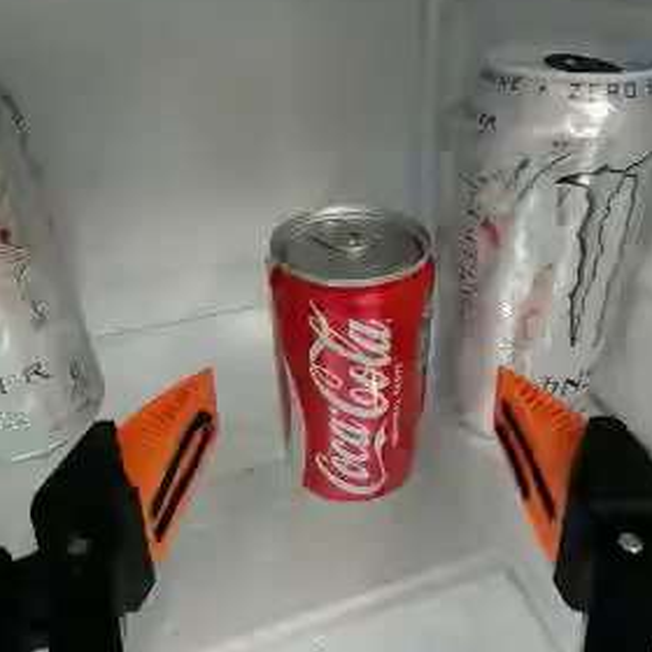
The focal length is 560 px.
Judging from the image, the partly red can at <352, 264> is about 111 millimetres long.
The depth at the partly red can at <352, 264> is 175 millimetres.
Side to side, the width of the partly red can at <352, 264> is about 51 millimetres.
The image puts the silver-white can at <564, 136> at a depth of 160 millimetres.
